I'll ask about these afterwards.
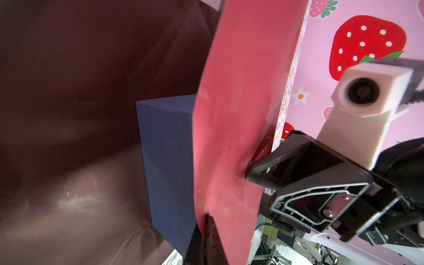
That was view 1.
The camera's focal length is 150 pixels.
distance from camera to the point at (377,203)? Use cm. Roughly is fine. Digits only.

12

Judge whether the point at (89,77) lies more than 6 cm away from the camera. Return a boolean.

True

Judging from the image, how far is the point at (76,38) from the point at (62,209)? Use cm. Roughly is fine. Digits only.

10

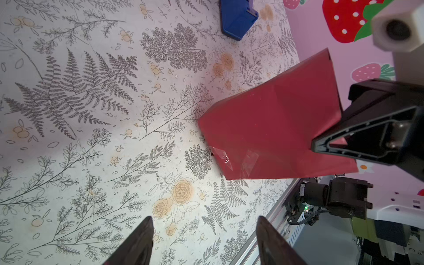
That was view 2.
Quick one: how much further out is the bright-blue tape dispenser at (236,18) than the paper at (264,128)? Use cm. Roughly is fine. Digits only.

12

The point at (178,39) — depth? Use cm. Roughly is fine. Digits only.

29

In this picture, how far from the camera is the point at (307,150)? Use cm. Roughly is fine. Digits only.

17

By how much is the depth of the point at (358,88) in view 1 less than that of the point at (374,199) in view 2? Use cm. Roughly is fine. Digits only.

22

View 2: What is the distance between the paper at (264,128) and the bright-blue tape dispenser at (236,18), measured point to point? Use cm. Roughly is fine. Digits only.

26

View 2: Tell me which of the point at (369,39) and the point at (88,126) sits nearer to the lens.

point at (88,126)

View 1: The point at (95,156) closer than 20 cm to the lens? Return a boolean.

True

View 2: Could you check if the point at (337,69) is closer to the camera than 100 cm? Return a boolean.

True

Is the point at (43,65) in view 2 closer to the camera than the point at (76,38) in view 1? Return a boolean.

False

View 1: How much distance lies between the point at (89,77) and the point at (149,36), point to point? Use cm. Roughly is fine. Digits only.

5

